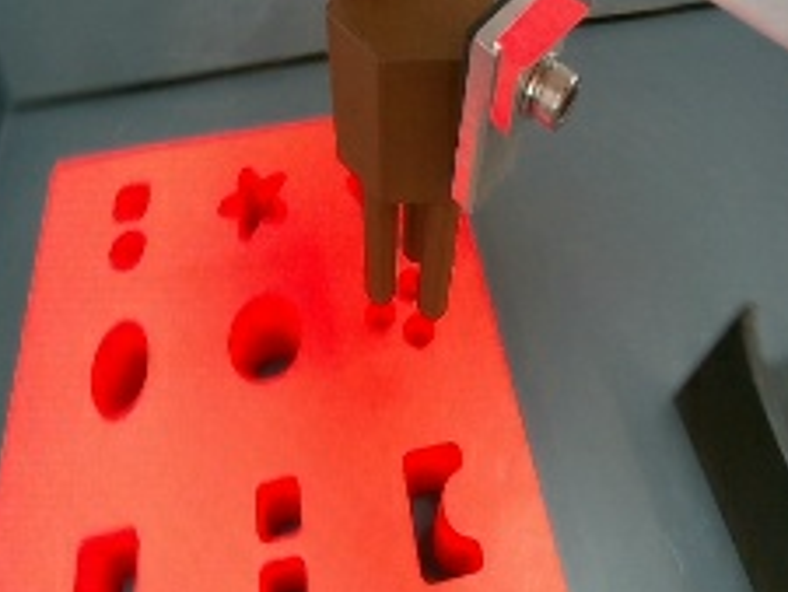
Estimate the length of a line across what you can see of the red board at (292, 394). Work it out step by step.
Physical size ~ 23.2 cm
Opposite edges: (12, 394), (513, 394)
Size in the image = 513 - 12 = 501 px
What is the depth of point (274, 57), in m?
0.42
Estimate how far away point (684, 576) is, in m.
0.27
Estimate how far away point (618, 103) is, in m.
0.42
